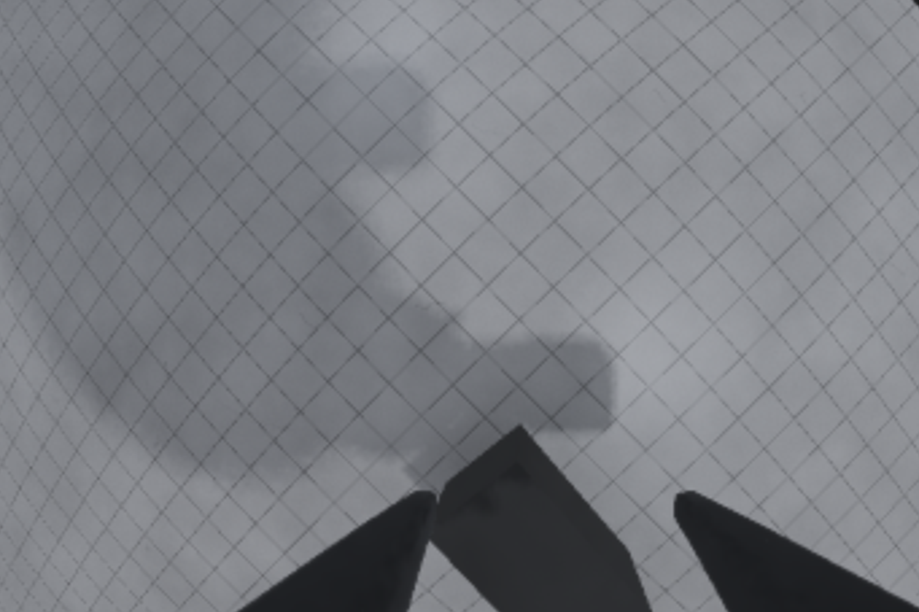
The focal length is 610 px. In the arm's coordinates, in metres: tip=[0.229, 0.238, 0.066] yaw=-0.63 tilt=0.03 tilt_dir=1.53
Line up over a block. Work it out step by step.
Block: pixel (540, 554)
Where the gripper would land: (548, 440)
Gap right in the picture ≈ -0.004 m
Gap up in the picture ≈ -0.022 m
Picture right, in the arm's axes = (cos(yaw), sin(yaw)) = (cos(-0.63), sin(-0.63)) = (0.808, -0.589)
Picture up, in the arm's axes = (-sin(yaw), cos(yaw)) = (0.589, 0.808)
Move = gap right × picture right + gap up × picture up = -0.004 × (0.808, -0.589) + (-0.022) × (0.589, 0.808) = (-0.016, -0.015) m
Goal = tip + move = (0.229, 0.238) + (-0.016, -0.015) = (0.213, 0.223) m
Length of the move = √((-0.016)² + (-0.015)²) = 0.022 m
Already lined up (within 0.02 m)? 0.022 ≥ 0.02, so no
